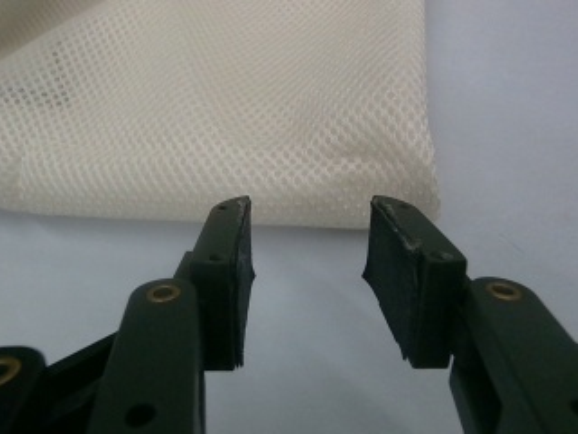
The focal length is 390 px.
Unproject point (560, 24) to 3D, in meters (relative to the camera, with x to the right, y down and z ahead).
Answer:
(0.140, -0.099, 0.201)

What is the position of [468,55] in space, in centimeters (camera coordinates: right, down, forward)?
(9.3, -8.4, 20.2)

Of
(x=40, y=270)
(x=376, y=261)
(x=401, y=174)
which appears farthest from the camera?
(x=40, y=270)

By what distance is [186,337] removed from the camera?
5.8 centimetres

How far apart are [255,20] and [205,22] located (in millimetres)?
29

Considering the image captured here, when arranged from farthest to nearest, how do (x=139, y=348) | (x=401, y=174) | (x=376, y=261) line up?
(x=401, y=174) → (x=376, y=261) → (x=139, y=348)

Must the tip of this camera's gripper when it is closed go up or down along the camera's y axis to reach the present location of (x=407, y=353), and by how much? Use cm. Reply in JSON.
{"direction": "down", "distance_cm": 2.1}

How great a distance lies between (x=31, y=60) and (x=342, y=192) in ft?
0.580

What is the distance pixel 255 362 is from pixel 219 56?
15.4 cm

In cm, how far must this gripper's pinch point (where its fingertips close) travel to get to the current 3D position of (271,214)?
5.4

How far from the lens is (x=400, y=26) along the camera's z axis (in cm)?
18.6

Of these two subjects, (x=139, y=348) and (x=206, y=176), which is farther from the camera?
(x=206, y=176)

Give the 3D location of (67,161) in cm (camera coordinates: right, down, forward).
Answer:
(-10.0, -2.5, 17.6)

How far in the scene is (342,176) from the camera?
155 millimetres

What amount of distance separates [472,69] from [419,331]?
6.61 inches

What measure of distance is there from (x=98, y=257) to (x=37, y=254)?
0.034 m

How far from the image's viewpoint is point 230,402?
14.2 cm

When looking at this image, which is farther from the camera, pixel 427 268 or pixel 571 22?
pixel 571 22

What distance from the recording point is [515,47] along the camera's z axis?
199 millimetres

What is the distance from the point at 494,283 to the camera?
73 mm

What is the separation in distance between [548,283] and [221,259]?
0.426 feet

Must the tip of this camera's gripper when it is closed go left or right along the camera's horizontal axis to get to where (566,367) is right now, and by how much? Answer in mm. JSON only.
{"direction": "right", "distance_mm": 30}

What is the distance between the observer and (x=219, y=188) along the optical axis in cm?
16.4

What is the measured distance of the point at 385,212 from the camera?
0.302 ft

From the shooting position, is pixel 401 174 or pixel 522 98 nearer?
pixel 401 174

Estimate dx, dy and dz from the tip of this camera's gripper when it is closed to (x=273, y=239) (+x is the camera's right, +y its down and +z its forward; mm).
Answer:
(-15, 3, 58)

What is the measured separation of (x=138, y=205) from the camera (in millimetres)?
174
